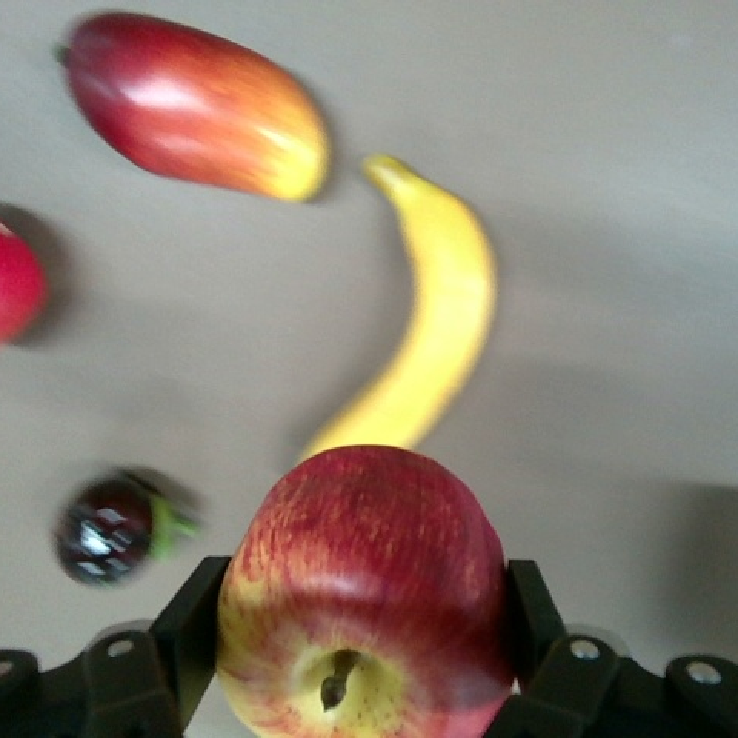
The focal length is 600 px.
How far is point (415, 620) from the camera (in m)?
0.119
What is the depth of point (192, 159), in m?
0.268
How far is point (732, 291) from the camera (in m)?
0.340
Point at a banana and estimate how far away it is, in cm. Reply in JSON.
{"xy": [426, 332], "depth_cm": 30.9}
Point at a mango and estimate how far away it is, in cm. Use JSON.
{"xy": [202, 105], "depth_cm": 25.5}
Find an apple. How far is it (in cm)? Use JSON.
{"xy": [363, 591], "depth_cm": 12.0}
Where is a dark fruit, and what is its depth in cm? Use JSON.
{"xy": [105, 528], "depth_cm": 32.6}
